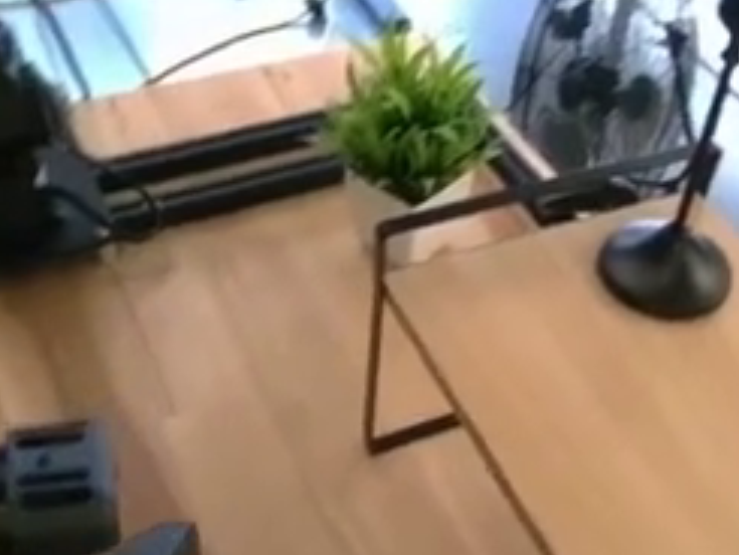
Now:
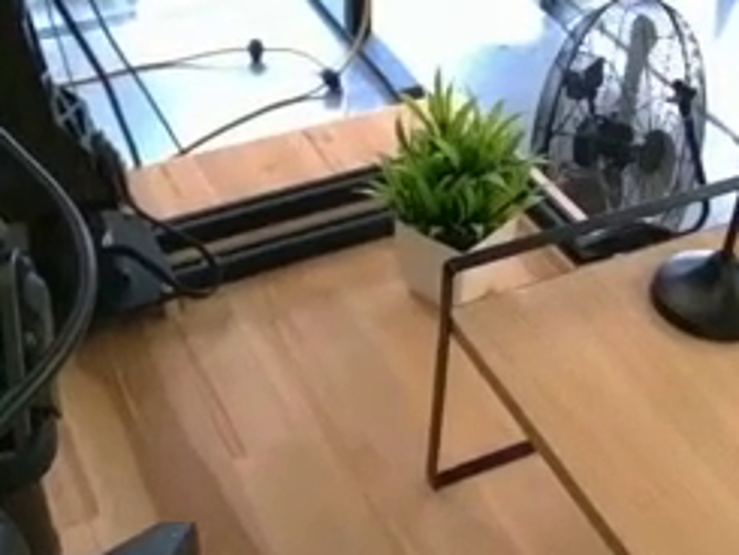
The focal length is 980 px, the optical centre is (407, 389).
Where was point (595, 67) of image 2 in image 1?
[583, 7]
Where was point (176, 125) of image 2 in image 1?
[145, 51]
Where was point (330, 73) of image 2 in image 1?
[314, 0]
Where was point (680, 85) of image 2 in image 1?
[671, 29]
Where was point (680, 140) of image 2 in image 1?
[668, 86]
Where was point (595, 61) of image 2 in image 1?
[583, 1]
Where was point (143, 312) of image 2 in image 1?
[77, 256]
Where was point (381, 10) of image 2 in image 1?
out of view
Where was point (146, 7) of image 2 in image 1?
out of view
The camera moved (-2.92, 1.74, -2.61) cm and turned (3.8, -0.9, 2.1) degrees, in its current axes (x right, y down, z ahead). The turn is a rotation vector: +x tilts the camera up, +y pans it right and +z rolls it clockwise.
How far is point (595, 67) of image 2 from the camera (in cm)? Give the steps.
Same point in image 1: (583, 7)
Lens distortion: small
Corrected for the turn = (583, 7) rotated by (-3.8, 0.9, -2.1) degrees = (582, 73)
Disparity in x = 582 - 595 = -13 px
Pixels from centre = 582 - 407 = 175 px
Depth = (focal length * move right - pixels from centre * move ahead) / disparity = (980 * (-2.92) - 175 * (-2.61)) / (-13) = (-2861.6 - (-456.75)) / (-13) = -2404.85 / (-13) = 185.0 cm
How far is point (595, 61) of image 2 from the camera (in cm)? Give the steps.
Same point in image 1: (583, 1)
Lens distortion: small
Corrected for the turn = (583, 1) rotated by (-3.8, 0.9, -2.1) degrees = (582, 67)
Disparity in x = 582 - 595 = -13 px
Pixels from centre = 582 - 407 = 175 px
Depth = (focal length * move right - pixels from centre * move ahead) / disparity = (980 * (-2.92) - 175 * (-2.61)) / (-13) = (-2861.6 - (-456.75)) / (-13) = -2404.85 / (-13) = 185.0 cm
